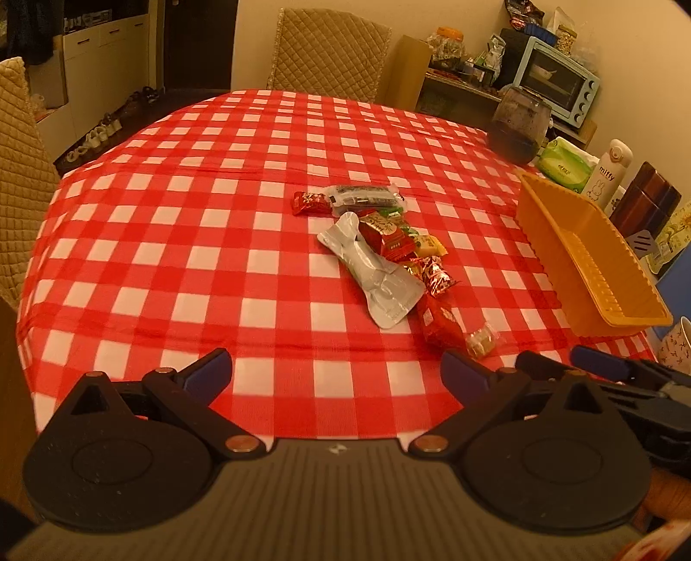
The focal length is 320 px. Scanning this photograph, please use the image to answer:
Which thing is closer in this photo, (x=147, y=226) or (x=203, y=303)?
(x=203, y=303)

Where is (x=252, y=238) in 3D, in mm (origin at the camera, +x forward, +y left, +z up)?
(300, 80, 32)

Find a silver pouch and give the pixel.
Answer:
(372, 272)

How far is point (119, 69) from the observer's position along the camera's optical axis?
1.743 metres

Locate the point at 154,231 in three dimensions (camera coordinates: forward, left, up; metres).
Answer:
(0.282, 0.180, 0.041)

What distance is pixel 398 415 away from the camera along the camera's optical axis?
20.8 cm

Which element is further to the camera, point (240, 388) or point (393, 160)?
point (393, 160)

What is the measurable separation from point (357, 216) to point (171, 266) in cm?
19.0

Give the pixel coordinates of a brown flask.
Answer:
(644,199)

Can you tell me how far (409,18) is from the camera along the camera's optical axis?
1.053 meters

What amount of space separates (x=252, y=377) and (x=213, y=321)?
0.055 metres

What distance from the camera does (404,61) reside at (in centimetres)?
110.4

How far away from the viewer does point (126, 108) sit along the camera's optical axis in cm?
197.6

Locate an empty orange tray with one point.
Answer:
(583,259)

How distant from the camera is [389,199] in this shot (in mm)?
351

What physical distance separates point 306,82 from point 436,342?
1168 mm

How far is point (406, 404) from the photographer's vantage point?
0.214 m

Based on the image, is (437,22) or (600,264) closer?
(600,264)

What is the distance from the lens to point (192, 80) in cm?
246.8

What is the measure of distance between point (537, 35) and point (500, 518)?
1.487 metres
